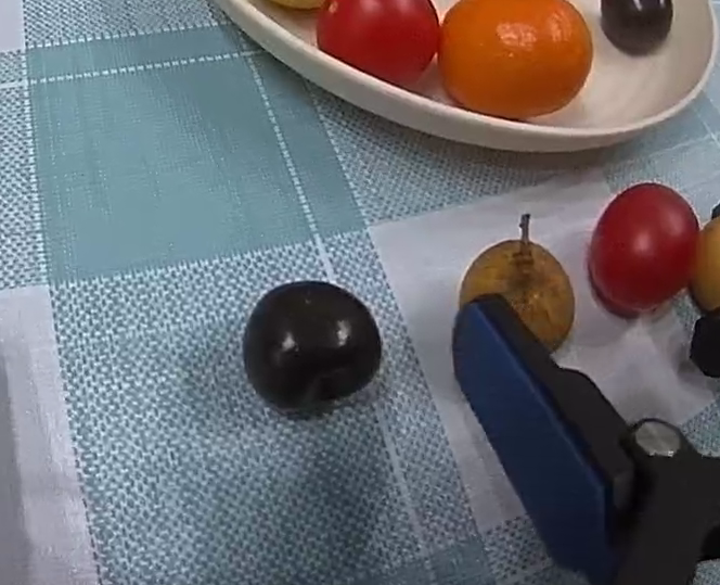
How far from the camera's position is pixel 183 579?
115mm

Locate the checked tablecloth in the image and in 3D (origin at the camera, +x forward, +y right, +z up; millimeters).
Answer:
[12,77], at (151, -90, 54)

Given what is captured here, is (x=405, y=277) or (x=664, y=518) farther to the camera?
(x=405, y=277)

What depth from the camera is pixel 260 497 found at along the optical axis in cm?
12.6

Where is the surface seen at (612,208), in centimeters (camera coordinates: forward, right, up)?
(15.4, 6.2, 1.6)

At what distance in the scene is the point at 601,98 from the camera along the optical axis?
0.639ft

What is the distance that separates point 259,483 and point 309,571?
0.021 meters

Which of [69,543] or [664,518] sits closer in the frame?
[664,518]

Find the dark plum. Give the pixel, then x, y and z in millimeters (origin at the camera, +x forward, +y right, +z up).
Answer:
[312, 345], at (120, -8, -9)

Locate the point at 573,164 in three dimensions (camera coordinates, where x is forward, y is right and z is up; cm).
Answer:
(18.4, 6.2, 3.3)

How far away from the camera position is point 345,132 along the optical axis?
16.9cm

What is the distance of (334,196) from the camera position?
16.0cm

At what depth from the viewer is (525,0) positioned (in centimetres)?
15.1

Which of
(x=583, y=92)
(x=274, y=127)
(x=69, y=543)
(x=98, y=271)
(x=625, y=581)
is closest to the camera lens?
(x=625, y=581)

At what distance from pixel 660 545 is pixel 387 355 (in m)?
0.085

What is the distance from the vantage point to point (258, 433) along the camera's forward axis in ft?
0.431

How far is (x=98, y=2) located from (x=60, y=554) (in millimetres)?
149

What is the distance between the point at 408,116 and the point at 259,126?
4.0cm

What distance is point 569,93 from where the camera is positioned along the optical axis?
16.1 centimetres
